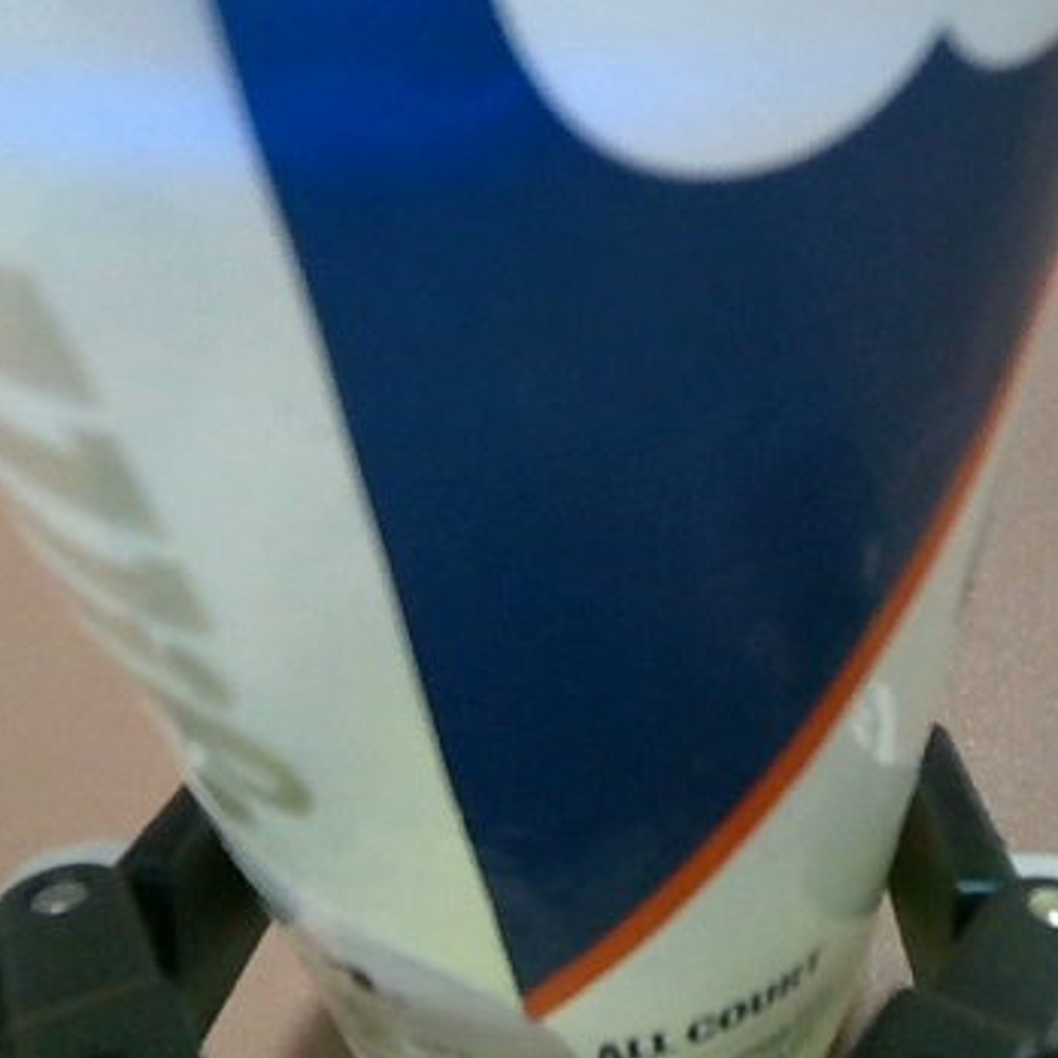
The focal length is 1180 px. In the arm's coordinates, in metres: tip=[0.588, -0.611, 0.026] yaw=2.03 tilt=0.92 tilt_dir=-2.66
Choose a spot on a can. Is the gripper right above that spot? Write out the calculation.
Can: at (447, 119)
Going straight down, the gripper lands at: (606, 883)
Offset right in the image ≈ 0.006 m, after correcting for the viewing angle (in raw pixels, the point is left of the landing spot)
Offset up in the image ≈ -0.032 m, after correcting for the viewing angle (in raw pixels, the point is above the landing spot)
Image right, in the arm's axes = (cos(yaw), sin(yaw)) = (cos(2.03), sin(2.03)) = (-0.443, 0.896)
Image up, in the arm's axes = (-sin(yaw), cos(yaw)) = (-0.896, -0.443)
Move = offset right · image right + offset up · image up = 0.006 · (-0.443, 0.896) + (-0.032) · (-0.896, -0.443) = (0.026, 0.020) m
Goal = tip + move = (0.588, -0.611) + (0.026, 0.020) = (0.614, -0.591) m
Distance to move = √(0.026² + 0.020²) = 0.033 m
Lined up (within 0.02 m)? 0.033 ≥ 0.02, so no
